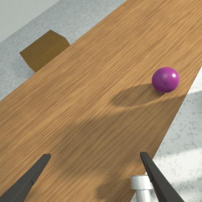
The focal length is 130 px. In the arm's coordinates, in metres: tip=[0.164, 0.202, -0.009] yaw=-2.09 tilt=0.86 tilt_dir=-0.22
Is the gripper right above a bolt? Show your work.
Bolt: at (141, 187)
Spot straight below the gripper: (118, 166)
Offset right in the picture ≈ 0.030 m
Offset up in the picture ≈ -0.024 m
Picture right, in the arm's axes = (cos(yaw), sin(yaw)) = (cos(-2.09), sin(-2.09)) = (-0.496, -0.868)
Picture up, in the arm's axes = (-sin(yaw), cos(yaw)) = (0.868, -0.496)
Move = offset right · picture right + offset up · picture up = 0.030 · (-0.496, -0.868) + (-0.024) · (0.868, -0.496) = (-0.036, -0.014) m
Target = tip + move = (0.164, 0.202) + (-0.036, -0.014) = (0.128, 0.188) m
Length of the move = √((-0.036)² + (-0.014)²) = 0.039 m
Lined up (within 0.02 m)? 0.039 ≥ 0.02, so no
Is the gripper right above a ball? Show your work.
Ball: at (165, 79)
Spot straight below the gripper: (118, 166)
Offset right in the picture ≈ 0.084 m
Offset up in the picture ≈ 0.100 m
Picture right, in the arm's axes = (cos(yaw), sin(yaw)) = (cos(-2.09), sin(-2.09)) = (-0.496, -0.868)
Picture up, in the arm's axes = (-sin(yaw), cos(yaw)) = (0.868, -0.496)
Move = offset right · picture right + offset up · picture up = 0.084 · (-0.496, -0.868) + 0.100 · (0.868, -0.496) = (0.045, -0.123) m
Target = tip + move = (0.164, 0.202) + (0.045, -0.123) = (0.209, 0.079) m
Length of the move = √(0.045² + (-0.123)²) = 0.131 m
Lined up (within 0.02 m)? 0.131 ≥ 0.02, so no
